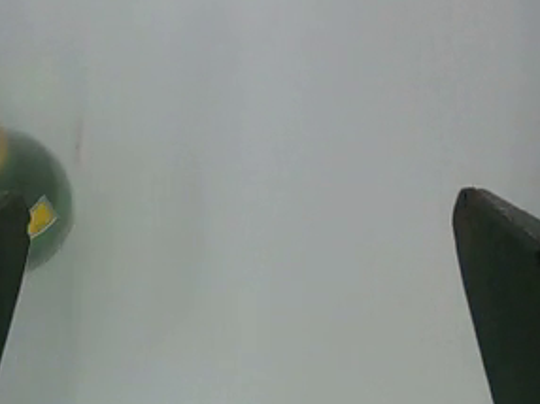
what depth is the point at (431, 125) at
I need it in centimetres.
49.0
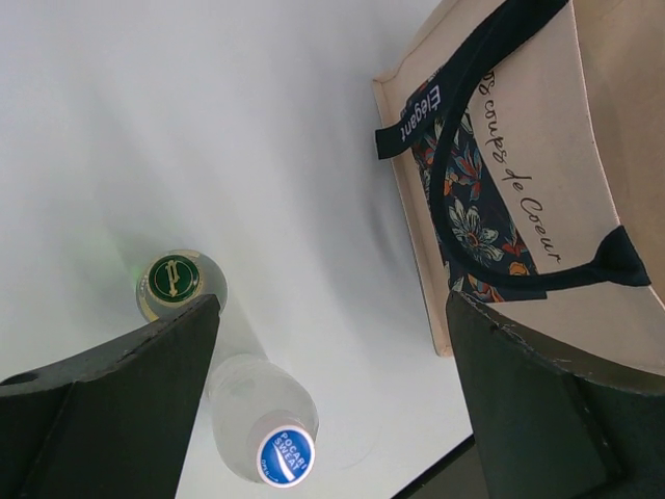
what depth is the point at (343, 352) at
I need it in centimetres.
42.5
